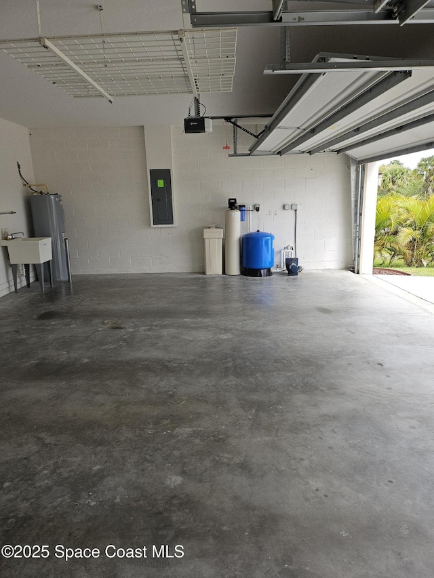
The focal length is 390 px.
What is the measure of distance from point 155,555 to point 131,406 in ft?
4.42

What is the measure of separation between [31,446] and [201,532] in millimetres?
1339

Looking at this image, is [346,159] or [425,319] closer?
[425,319]

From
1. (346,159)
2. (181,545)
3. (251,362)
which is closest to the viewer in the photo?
(181,545)

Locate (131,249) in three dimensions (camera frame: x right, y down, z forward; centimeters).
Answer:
(-180, -85, 827)

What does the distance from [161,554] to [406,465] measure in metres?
1.47

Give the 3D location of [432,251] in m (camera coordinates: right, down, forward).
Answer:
(5.80, -1.00, 10.48)

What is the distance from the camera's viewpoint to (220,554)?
68.7 inches

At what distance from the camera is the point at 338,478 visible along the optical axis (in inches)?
86.4

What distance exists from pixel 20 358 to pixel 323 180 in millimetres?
6397

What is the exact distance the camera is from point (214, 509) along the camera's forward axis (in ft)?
6.57

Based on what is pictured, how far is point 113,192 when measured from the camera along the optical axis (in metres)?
8.05

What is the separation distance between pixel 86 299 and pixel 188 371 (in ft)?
10.8

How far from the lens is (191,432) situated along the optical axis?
2658mm

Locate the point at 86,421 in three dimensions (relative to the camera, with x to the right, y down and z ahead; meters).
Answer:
(-0.95, 0.96, 2.83)

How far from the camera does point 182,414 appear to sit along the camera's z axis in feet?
9.47

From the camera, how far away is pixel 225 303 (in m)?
5.84

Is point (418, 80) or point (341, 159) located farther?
point (341, 159)

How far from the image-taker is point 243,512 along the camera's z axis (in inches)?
77.8

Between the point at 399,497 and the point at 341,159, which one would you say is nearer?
the point at 399,497

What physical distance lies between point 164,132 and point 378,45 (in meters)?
4.78

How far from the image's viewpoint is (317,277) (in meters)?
7.51

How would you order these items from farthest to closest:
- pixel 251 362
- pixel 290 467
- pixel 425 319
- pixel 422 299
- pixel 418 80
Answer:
pixel 422 299 > pixel 425 319 > pixel 251 362 > pixel 418 80 > pixel 290 467
